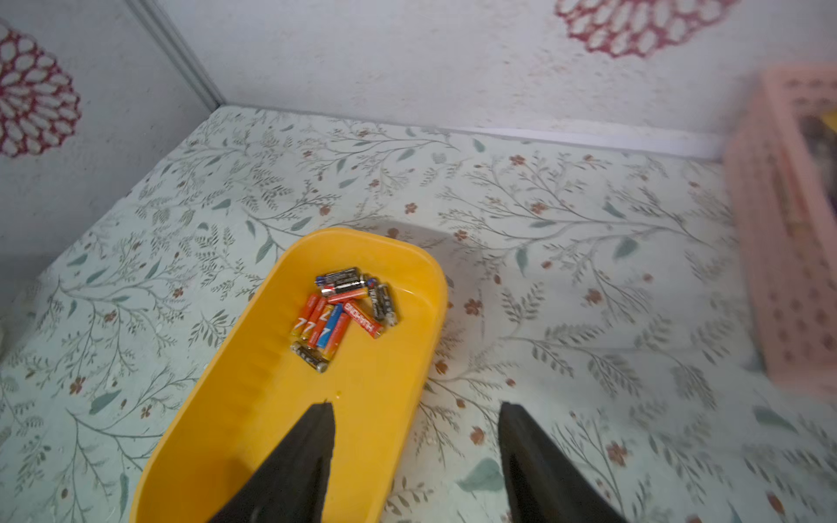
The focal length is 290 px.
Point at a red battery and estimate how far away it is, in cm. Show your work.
Location: (370, 325)
Endpoints: (344, 303), (380, 334)
Size in the image = √((380 − 344)² + (334 − 303)²) = 48 px
Real size ≈ 4.6 cm
Distance = focal length × real size / size in the image = 290 × 4.6 / 48 = 27.8 cm
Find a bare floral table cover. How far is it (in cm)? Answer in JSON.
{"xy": [582, 244], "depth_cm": 29.8}
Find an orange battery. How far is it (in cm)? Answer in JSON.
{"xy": [321, 300], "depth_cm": 30.2}
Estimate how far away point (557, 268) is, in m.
0.290
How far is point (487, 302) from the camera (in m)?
0.286
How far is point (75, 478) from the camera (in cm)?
27.4
